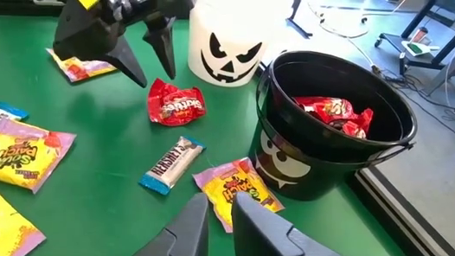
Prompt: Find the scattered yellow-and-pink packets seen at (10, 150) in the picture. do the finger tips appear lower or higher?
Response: The finger tips are lower in the picture.

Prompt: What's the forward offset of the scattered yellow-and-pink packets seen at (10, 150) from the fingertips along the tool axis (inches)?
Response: 6.6 inches along the approach axis.

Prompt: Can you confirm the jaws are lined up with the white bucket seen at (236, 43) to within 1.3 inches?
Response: No

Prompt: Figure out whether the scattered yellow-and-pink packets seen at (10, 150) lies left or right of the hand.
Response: Looks like left.

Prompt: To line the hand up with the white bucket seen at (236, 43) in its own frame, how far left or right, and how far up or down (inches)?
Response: The gripper should go 1.7 inches right and 2.6 inches up.

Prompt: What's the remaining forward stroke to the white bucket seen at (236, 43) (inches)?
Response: 12.5 inches in the pointing direction.

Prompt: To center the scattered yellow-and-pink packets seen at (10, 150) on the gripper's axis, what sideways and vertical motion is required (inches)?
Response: You'd move 7.7 inches left and 1.4 inches down.

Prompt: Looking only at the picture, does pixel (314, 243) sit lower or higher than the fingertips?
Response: In the picture, pixel (314, 243) appears lower than the fingertips.

